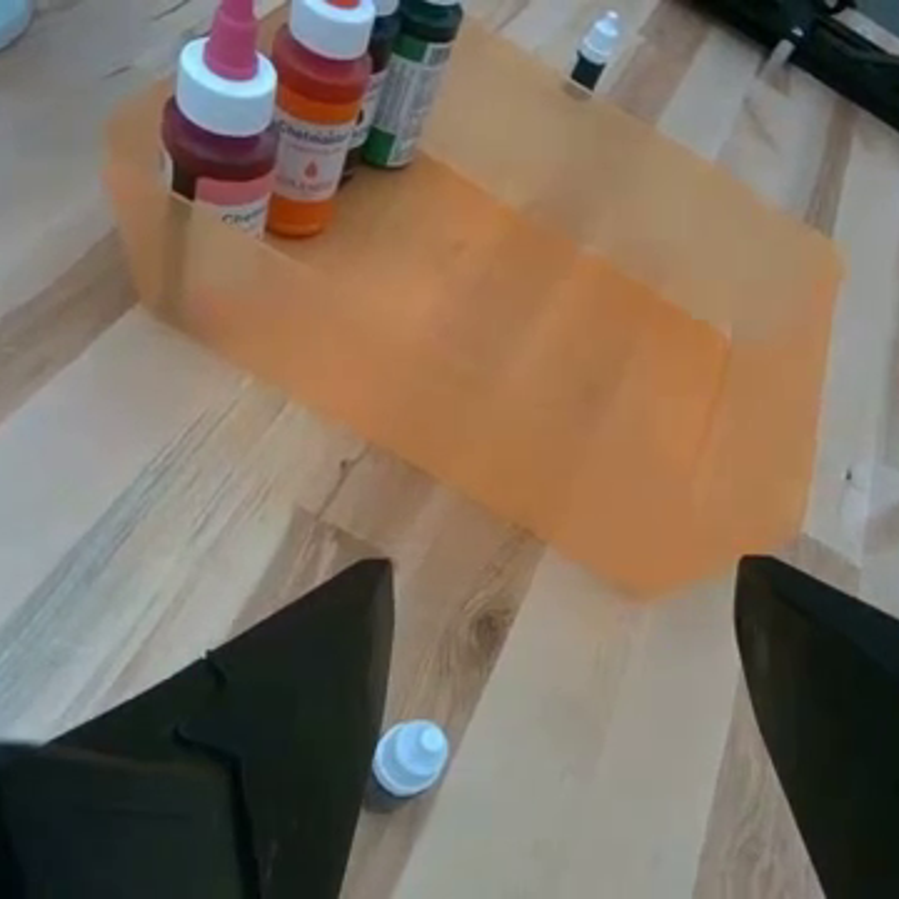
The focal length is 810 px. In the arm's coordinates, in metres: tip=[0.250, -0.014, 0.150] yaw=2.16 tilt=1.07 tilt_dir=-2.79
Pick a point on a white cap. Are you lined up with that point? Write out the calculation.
White cap: pixel (410, 750)
Where the gripper would land if it went straight down: (309, 852)
Offset right in the image ~ 0.015 m
Offset up in the image ~ 0.017 m
Image right, in the arm's axes = (cos(yaw), sin(yaw)) = (cos(2.16), sin(2.16)) = (-0.556, 0.831)
Image up, in the arm's axes = (-sin(yaw), cos(yaw)) = (-0.831, -0.556)
Move = offset right * image right + offset up * image up = 0.015 * (-0.556, 0.831) + 0.017 * (-0.831, -0.556) = (-0.022, 0.003) m
Target = tip + move = (0.250, -0.014) + (-0.022, 0.003) = (0.228, -0.011) m
Length of the move = sqrt((-0.022)**2 + 0.003**2) = 0.022 m
Lined up (within 0.02 m)? 0.022 >= 0.02, so no
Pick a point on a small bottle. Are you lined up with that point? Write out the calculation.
Small bottle: pixel (218, 136)
Where the gripper would land if it went straight down: (309, 852)
Offset right in the image ~ -0.074 m
Offset up in the image ~ 0.168 m
Image right, in the arm's axes = (cos(yaw), sin(yaw)) = (cos(2.16), sin(2.16)) = (-0.556, 0.831)
Image up, in the arm's axes = (-sin(yaw), cos(yaw)) = (-0.831, -0.556)
Move = offset right * image right + offset up * image up = -0.074 * (-0.556, 0.831) + 0.168 * (-0.831, -0.556) = (-0.098, -0.155) m
Target = tip + move = (0.250, -0.014) + (-0.098, -0.155) = (0.152, -0.169) m
Length of the move = sqrt((-0.098)**2 + (-0.155)**2) = 0.183 m
Lined up (within 0.02 m)? 0.183 >= 0.02, so no
